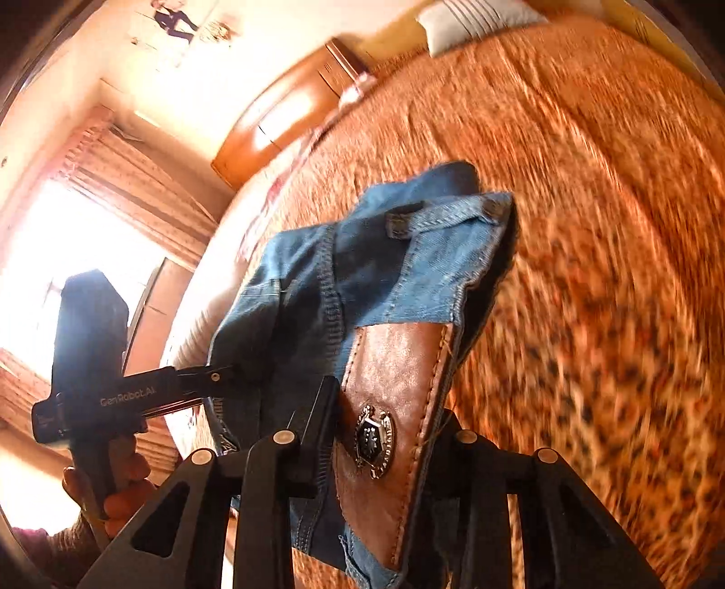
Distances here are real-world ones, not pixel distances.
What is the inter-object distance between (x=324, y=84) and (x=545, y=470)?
6.619 feet

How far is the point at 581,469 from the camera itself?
12.9cm

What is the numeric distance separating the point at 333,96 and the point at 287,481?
2021 mm

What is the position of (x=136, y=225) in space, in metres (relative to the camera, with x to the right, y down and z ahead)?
(-1.724, -0.614, 1.502)

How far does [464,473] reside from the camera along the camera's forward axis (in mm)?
67

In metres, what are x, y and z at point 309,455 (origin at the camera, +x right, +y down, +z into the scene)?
(-0.017, 0.045, 0.076)

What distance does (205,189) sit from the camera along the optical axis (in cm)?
208.2

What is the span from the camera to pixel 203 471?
2.34 inches

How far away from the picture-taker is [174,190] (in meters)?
1.766

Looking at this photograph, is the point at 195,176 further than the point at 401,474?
Yes

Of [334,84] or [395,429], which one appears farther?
[334,84]

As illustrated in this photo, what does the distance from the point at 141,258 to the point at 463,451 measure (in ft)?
8.433

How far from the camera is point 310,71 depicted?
1.283 meters

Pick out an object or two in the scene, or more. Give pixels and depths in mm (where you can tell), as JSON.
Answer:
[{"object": "bright curtained window", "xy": [91, 236]}, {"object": "wooden headboard", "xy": [281, 118], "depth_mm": 1593}, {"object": "pants", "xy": [362, 271]}]

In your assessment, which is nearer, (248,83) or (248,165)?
(248,83)

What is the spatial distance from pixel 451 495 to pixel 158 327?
2.559 m

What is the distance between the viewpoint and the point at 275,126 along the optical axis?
1.646 m

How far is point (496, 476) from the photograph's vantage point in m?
0.060
